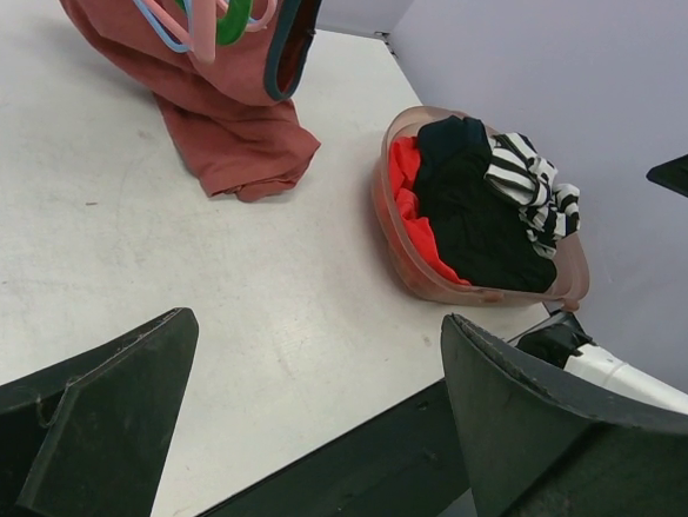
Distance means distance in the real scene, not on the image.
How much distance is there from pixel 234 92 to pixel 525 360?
1.662 feet

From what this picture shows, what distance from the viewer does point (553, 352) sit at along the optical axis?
1.943ft

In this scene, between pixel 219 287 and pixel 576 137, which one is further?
pixel 576 137

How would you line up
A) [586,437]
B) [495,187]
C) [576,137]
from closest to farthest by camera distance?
[586,437] → [495,187] → [576,137]

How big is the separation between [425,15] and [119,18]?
2.378 ft

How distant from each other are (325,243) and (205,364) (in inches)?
9.91

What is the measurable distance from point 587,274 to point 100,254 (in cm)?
74.2

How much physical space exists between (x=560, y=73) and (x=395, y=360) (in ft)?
1.997

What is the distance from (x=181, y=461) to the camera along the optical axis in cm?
43.3

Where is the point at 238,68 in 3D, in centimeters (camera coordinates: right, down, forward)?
(-11.7, -20.9, 51.0)

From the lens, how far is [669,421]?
66 mm

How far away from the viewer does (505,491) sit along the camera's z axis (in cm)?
9.3

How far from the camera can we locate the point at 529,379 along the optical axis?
0.089m

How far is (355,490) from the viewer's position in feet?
1.675

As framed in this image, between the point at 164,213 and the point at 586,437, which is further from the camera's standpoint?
the point at 164,213

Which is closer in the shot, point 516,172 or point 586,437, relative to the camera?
point 586,437

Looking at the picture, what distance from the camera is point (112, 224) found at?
20.01 inches

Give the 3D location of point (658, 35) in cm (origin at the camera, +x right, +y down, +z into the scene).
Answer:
(48.7, -34.5, 73.0)

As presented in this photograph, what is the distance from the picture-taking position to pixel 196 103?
0.585 meters

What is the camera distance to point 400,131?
728 millimetres

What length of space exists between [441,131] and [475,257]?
0.213 m

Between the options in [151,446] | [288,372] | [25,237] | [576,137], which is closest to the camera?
[151,446]

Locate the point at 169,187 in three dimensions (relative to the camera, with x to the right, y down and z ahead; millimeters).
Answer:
(-217, -88, 571)
